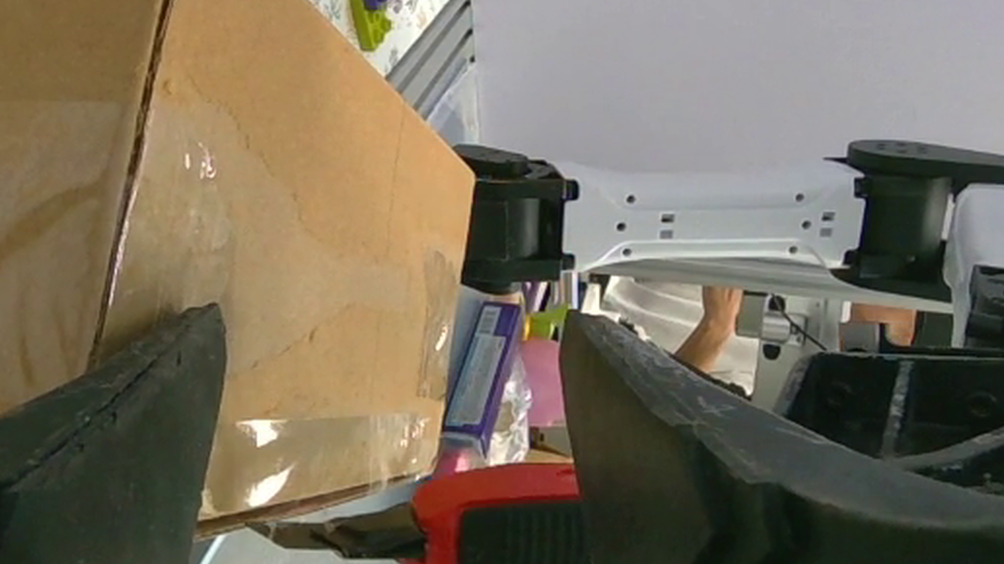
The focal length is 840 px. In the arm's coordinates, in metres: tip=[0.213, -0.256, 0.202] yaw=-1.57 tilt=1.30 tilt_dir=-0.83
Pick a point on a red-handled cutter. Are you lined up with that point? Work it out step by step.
Red-handled cutter: pixel (489, 526)
Where the gripper would land if lowered straight down: (248, 313)
Offset right in the image ~ 0.006 m
Offset up in the image ~ -0.038 m
Image right, in the arm's axes = (cos(yaw), sin(yaw)) = (cos(-1.57), sin(-1.57)) = (0.001, -1.000)
Image up, in the arm's axes = (-sin(yaw), cos(yaw)) = (1.000, 0.001)
Move = offset right * image right + offset up * image up = 0.006 * (0.001, -1.000) + (-0.038) * (1.000, 0.001) = (-0.038, -0.006) m
Goal = tip + move = (0.213, -0.256) + (-0.038, -0.006) = (0.175, -0.262) m
Distance to move = sqrt((-0.038)**2 + (-0.006)**2) = 0.038 m
Lined up (within 0.02 m)? 0.038 >= 0.02, so no
